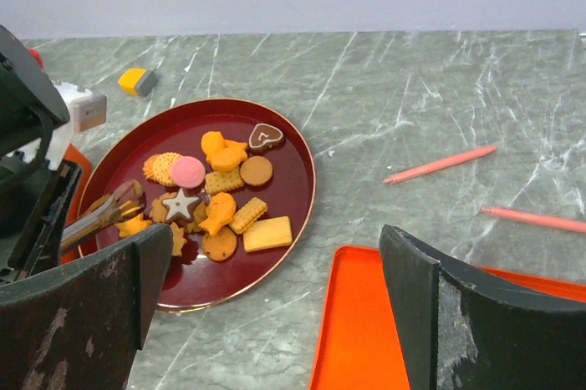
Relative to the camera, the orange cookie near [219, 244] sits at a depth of 16.4 in.
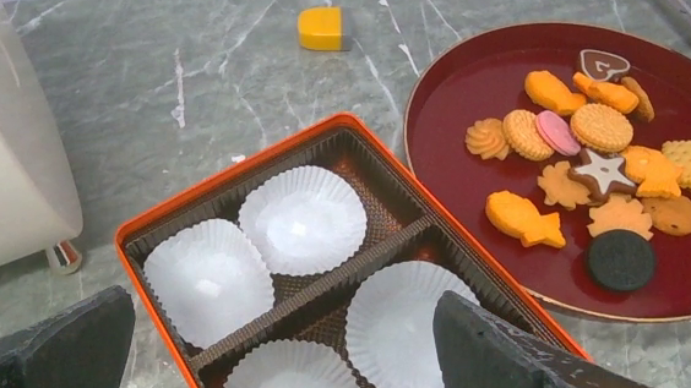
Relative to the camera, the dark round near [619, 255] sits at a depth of 14.8 in.
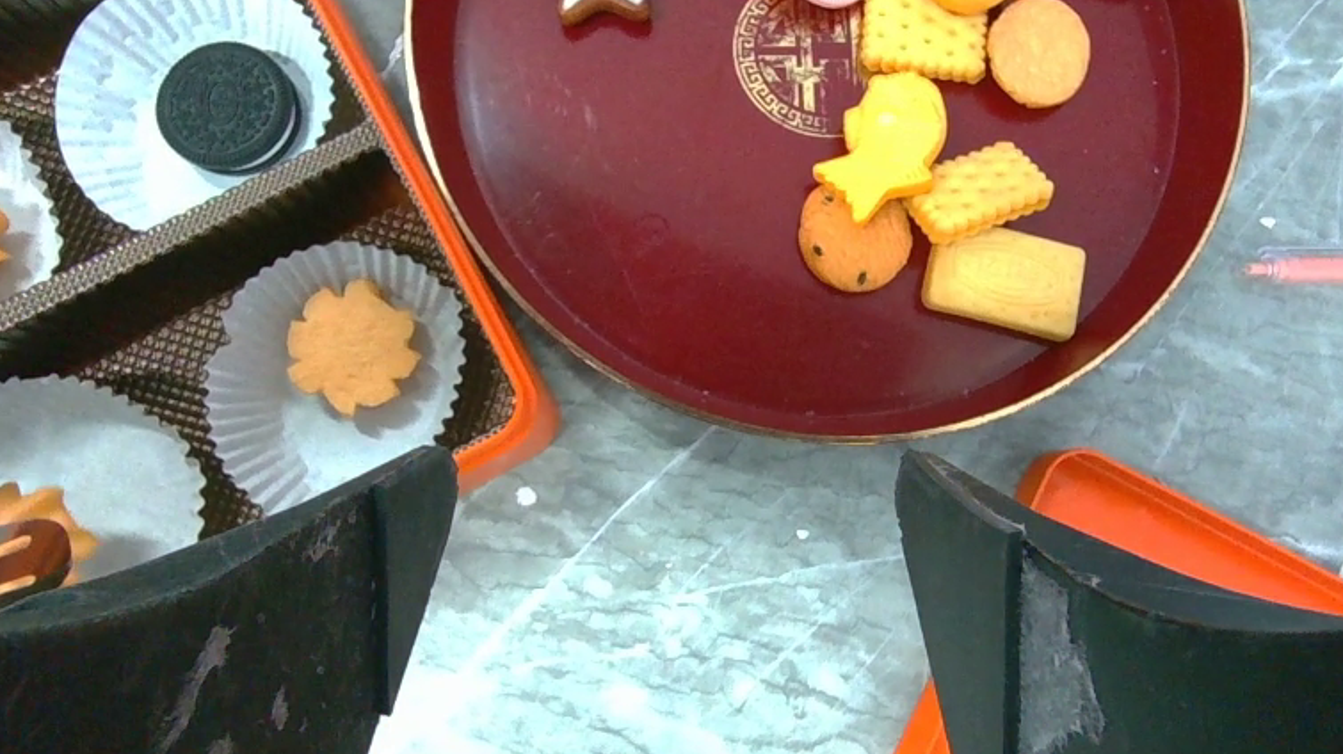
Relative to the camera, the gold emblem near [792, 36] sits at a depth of 11.6 in.
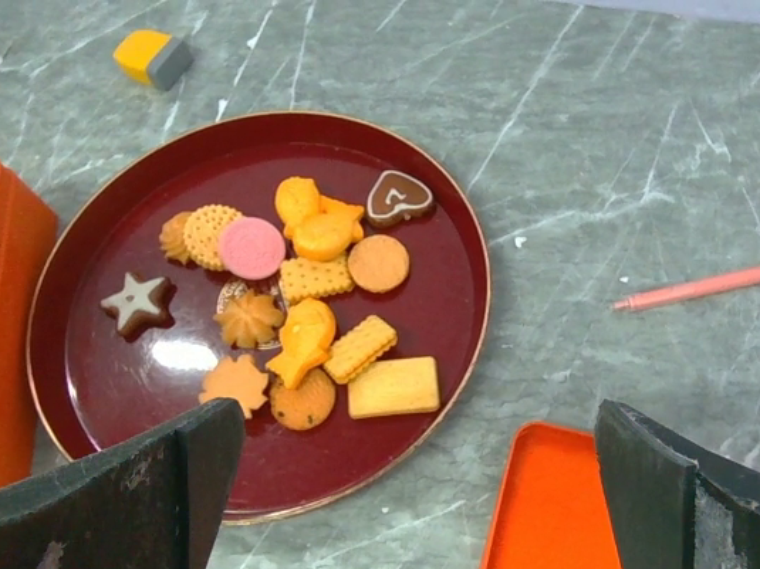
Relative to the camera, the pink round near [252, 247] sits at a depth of 16.6 in.
